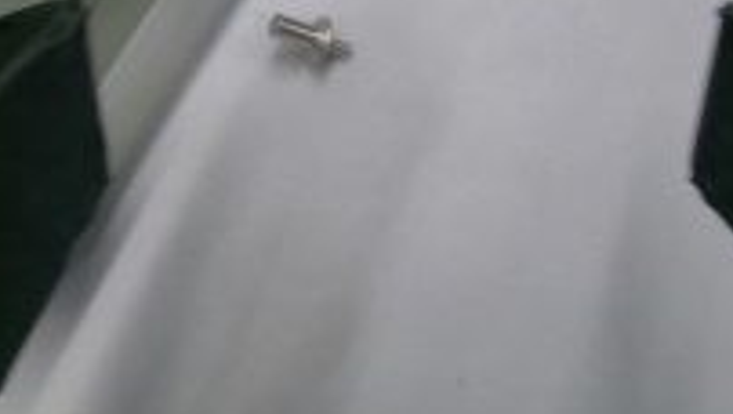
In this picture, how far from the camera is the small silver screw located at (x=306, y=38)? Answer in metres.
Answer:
It's roughly 0.148 metres from the lens.
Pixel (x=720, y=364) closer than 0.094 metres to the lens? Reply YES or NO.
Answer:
NO
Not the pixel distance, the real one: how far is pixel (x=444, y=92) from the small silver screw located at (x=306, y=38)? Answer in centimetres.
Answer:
2.9 centimetres or so.
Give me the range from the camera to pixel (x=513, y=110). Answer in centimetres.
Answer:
It's 15.7 centimetres away.
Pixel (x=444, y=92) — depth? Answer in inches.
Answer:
Maybe 6.1 inches.
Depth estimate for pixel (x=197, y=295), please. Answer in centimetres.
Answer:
Looks like 14.1 centimetres.
